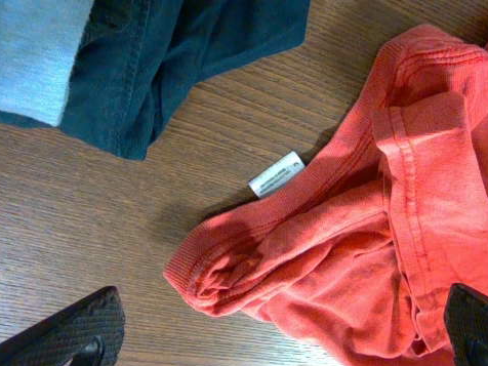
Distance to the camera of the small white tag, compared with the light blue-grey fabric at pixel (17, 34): farther.
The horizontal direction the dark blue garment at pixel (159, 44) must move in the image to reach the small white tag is right.
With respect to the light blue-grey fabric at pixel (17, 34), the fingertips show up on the right side of the frame.
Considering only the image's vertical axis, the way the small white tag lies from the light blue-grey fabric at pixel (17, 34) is down.
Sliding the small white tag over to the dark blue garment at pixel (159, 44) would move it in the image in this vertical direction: up.
